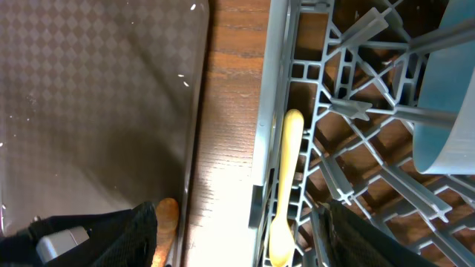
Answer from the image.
If the yellow spoon located at (280, 238) and the light blue cup located at (454, 143) were slid sideways until both sat on one line of sight from the camera, which would be hidden behind the other, the yellow spoon located at (280, 238) or the light blue cup located at (454, 143)?
(A) the yellow spoon
(B) the light blue cup
A
Where, left or right, would the light blue cup located at (454, 143) be in a top-bottom flipped copy of the picture?
(A) right
(B) left
A
If the camera faces along -z, as in OpenGL, which would have the smaller z coordinate, the light blue cup located at (454, 143) or the yellow spoon located at (280, 238)?
(A) the yellow spoon
(B) the light blue cup
A
Would you agree or disagree that, from the camera's view, the yellow spoon located at (280, 238) is not on the gripper's right?
(A) disagree
(B) agree
A
Which is nearer the right edge of the frame, the light blue cup located at (454, 143) or the yellow spoon located at (280, 238)?
(A) the yellow spoon
(B) the light blue cup
B
